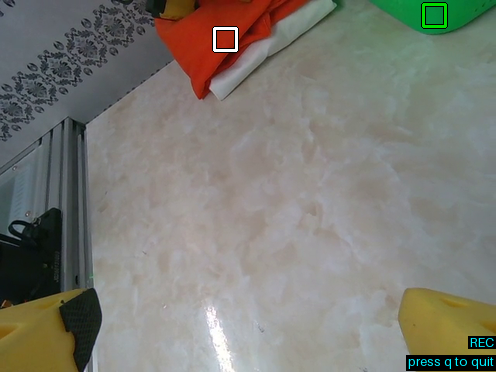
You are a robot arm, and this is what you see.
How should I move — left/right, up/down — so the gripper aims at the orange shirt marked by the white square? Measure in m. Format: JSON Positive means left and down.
{"left_m": 0.027, "down_m": -0.076}
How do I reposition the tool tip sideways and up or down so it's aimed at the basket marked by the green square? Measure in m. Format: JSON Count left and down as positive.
{"left_m": -0.168, "down_m": -0.095}
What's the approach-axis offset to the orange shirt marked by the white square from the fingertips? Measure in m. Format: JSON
{"result_m": 0.334}
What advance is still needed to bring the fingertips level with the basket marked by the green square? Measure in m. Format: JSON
{"result_m": 0.243}
